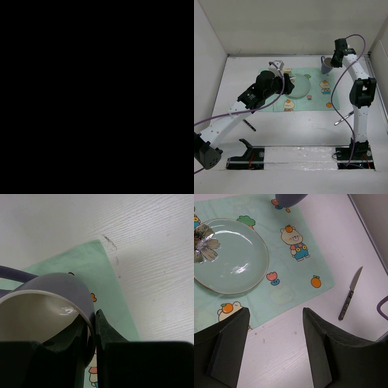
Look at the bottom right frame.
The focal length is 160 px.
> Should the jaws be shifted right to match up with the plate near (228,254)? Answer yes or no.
no
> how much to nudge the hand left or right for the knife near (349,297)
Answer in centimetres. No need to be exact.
23cm to the right, roughly.
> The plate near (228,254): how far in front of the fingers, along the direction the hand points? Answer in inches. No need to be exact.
Around 10in to go.
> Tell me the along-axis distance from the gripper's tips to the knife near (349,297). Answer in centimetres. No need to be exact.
The knife near (349,297) is 23cm ahead.
